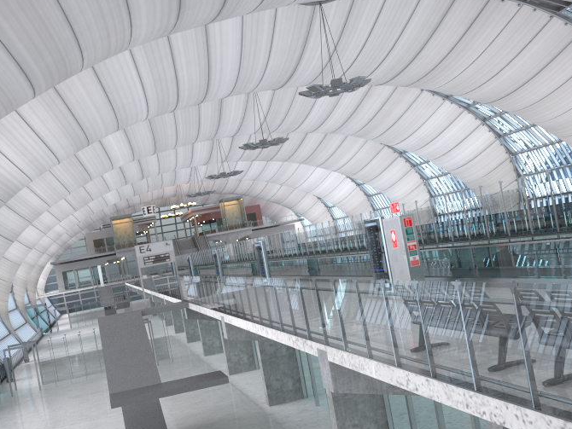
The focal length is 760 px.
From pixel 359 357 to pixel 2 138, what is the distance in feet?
113

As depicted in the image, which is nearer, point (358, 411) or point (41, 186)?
point (358, 411)

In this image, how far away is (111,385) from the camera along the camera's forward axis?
949 inches

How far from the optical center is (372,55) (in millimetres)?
47899

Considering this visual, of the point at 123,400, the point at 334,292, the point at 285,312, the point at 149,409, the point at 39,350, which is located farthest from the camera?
the point at 39,350

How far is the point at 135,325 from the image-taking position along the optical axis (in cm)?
2817

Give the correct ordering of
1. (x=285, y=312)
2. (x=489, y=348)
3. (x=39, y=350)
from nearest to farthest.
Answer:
(x=489, y=348) < (x=285, y=312) < (x=39, y=350)

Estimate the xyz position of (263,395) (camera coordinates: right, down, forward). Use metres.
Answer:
(-1.04, 8.29, 34.31)

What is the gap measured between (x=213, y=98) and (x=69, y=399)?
21.0 metres

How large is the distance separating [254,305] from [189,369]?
1189 inches

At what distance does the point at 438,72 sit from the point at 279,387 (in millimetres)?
27436

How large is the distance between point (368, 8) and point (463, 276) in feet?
97.4

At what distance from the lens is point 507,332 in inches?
251

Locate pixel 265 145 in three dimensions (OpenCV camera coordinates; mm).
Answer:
(-1576, -5381, 59424)

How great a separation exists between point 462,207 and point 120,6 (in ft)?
46.5

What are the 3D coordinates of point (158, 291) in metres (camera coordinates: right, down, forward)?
(-7.49, 4.51, 44.11)

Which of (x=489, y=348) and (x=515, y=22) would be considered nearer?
(x=489, y=348)

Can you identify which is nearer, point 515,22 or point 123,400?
point 123,400

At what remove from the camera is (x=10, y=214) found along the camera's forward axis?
5937 cm

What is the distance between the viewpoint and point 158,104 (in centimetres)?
4625

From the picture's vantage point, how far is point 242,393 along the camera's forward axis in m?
35.6

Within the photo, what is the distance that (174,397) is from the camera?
37.3 metres

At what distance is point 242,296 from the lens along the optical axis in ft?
59.2
